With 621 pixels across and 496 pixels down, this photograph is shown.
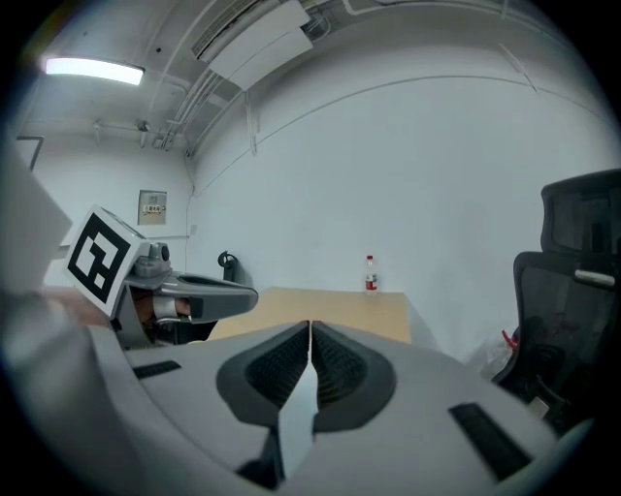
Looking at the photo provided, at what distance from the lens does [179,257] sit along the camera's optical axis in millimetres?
1892

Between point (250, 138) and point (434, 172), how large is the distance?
1.64 metres

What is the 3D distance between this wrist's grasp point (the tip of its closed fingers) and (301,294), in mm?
920

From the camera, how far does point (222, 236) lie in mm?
1586

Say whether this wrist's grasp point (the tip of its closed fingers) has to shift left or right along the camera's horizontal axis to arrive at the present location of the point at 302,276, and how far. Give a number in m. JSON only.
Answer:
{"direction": "left", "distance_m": 0.071}

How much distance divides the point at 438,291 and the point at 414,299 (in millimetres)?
145

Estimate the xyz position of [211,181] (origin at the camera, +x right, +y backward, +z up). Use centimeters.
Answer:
(-142.6, -171.1, 93.0)

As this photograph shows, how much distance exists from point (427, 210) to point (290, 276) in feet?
3.37

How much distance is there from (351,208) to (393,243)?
32.8 cm

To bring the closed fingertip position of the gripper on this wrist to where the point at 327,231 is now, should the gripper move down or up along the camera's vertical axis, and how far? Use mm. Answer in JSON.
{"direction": "up", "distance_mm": 164}

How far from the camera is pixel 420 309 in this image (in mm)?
716

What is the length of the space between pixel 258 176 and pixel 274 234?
1.947 feet

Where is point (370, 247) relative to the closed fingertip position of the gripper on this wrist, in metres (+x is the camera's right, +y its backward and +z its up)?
(0.353, -0.737, 0.054)

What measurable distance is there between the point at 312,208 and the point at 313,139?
1.790 feet

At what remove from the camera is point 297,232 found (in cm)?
107.9

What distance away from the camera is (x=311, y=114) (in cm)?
95.1

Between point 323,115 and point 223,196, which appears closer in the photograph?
point 323,115

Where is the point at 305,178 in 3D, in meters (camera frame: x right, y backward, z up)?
(-0.055, -1.018, 0.510)

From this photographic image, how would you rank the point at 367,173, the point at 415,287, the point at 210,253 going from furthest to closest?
the point at 210,253 > the point at 367,173 > the point at 415,287

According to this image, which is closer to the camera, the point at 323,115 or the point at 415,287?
the point at 415,287

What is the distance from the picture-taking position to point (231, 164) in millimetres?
1461

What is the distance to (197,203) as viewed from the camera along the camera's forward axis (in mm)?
1951

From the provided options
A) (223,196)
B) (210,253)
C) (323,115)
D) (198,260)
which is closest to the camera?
(323,115)

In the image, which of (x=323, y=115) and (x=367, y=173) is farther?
(x=323, y=115)

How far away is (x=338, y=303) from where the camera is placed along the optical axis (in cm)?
77.5

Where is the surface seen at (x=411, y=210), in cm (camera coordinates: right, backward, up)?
(55.5, -71.4, 20.7)

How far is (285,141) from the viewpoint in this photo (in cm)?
108.2
